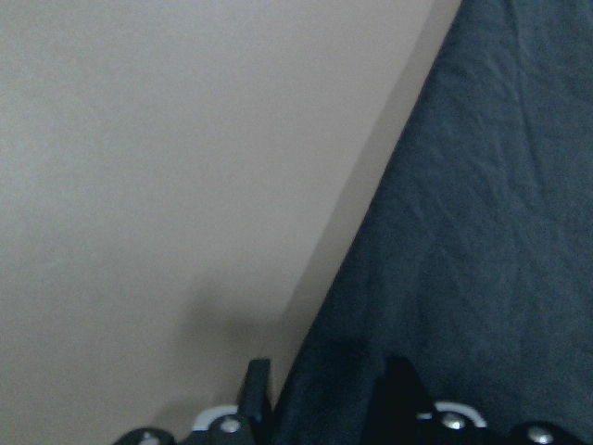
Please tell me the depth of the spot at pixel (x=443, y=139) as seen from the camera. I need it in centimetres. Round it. 20 cm.
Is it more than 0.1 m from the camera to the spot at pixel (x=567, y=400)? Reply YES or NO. YES.
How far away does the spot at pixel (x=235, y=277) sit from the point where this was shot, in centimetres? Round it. 18 cm.
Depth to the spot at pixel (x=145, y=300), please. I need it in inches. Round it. 7 in.
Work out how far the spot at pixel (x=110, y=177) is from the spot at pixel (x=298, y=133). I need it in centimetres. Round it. 8 cm.
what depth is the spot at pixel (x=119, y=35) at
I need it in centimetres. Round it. 18 cm.
